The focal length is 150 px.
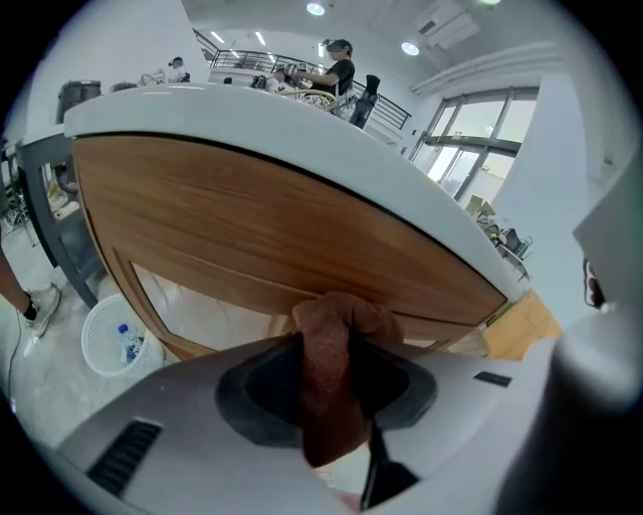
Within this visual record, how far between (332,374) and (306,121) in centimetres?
13.0

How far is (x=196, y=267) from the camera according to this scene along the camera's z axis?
0.288ft

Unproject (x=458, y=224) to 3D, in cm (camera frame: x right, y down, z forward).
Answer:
(8.0, -2.1, 7.0)

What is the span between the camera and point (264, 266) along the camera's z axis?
0.289 feet

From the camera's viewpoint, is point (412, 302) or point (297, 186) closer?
point (297, 186)

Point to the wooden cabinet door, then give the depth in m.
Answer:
(262, 232), 0.075 m

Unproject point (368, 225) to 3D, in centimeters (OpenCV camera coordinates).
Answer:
(2.3, -1.7, 7.2)

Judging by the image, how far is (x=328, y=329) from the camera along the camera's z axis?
89mm

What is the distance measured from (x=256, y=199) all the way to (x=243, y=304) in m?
0.10

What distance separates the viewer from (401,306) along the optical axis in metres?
0.12

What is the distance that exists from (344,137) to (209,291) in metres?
0.14

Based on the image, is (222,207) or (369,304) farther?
(369,304)

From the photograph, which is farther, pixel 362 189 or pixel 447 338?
pixel 447 338

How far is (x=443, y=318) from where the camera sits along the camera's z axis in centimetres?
14.2

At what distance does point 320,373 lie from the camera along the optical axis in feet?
0.27

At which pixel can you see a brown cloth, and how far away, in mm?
(339, 317), 94 mm

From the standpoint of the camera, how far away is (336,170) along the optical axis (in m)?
0.06

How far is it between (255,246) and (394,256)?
8.0cm

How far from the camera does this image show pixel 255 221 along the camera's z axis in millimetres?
71
